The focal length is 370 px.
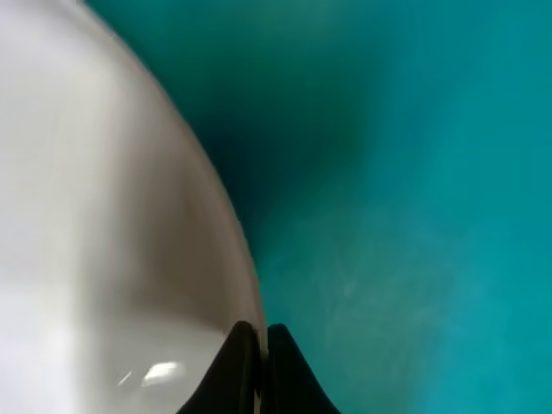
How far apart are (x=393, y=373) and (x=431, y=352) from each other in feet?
0.049

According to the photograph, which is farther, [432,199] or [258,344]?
[432,199]

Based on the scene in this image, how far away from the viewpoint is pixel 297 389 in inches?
2.41

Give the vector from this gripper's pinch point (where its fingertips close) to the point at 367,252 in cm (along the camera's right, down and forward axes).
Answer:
(3.3, -2.0, 2.2)

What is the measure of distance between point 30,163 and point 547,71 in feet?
0.487

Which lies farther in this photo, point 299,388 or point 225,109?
point 225,109

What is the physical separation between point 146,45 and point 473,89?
89 mm

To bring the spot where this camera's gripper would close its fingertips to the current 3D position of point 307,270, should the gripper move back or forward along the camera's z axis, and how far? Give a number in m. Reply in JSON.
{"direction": "forward", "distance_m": 0.025}

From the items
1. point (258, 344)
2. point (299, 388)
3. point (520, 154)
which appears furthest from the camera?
point (520, 154)

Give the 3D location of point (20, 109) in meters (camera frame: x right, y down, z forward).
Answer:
(-0.076, -0.029, 0.107)

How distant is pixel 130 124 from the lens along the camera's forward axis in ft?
0.347

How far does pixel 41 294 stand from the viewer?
0.121 meters

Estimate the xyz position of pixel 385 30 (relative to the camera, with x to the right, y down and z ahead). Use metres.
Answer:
(0.028, -0.046, 0.098)

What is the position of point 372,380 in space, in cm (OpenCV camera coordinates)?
(3.4, 6.1, 13.2)

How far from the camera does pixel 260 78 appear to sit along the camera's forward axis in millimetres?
103

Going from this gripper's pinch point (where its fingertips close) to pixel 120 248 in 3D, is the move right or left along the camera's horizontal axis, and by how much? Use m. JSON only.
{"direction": "left", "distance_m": 0.045}

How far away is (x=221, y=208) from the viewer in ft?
0.362

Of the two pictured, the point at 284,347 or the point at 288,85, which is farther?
the point at 288,85

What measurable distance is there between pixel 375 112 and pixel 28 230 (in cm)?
11.3

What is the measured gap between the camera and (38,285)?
0.121 meters

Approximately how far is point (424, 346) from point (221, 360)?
0.084 metres

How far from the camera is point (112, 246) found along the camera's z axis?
0.116 metres

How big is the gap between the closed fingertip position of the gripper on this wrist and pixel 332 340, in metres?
0.042

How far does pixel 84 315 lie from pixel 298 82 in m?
0.102

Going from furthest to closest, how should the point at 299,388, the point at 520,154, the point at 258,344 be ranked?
the point at 520,154 → the point at 258,344 → the point at 299,388

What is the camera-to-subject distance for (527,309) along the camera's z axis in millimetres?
122

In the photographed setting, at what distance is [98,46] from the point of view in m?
0.102
